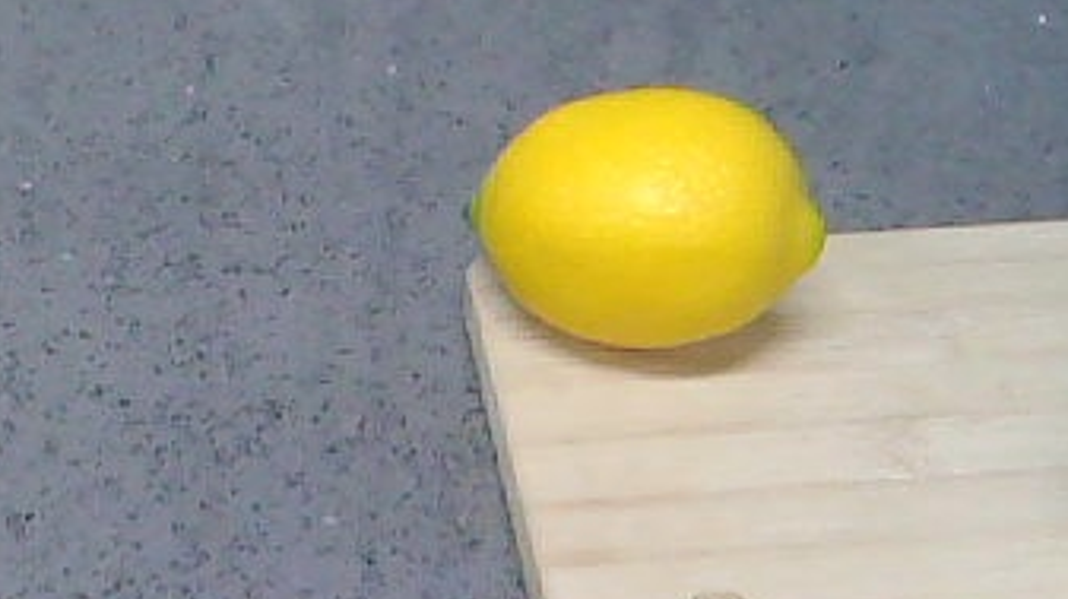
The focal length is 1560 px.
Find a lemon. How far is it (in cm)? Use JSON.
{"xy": [648, 213], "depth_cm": 38.2}
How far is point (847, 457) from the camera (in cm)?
40.0
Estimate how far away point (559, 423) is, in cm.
40.6
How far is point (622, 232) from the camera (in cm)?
38.4
